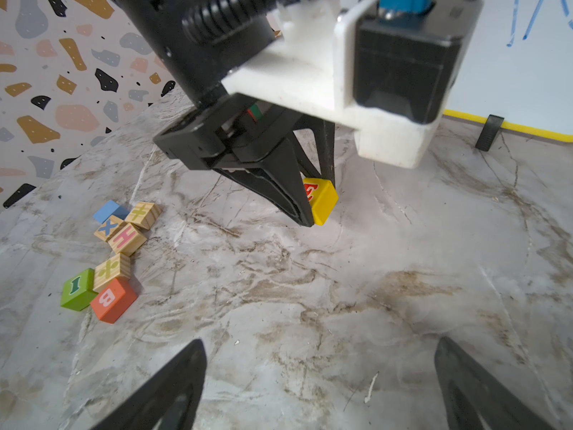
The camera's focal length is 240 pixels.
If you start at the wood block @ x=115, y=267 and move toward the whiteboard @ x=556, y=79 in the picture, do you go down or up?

up

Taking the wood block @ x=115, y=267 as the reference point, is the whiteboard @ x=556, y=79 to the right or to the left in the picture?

right

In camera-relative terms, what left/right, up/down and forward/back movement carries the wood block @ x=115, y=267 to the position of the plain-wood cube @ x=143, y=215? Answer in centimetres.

0.4 right, 5.2 up, 3.6 forward

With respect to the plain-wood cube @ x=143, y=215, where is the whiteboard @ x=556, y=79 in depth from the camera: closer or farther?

closer

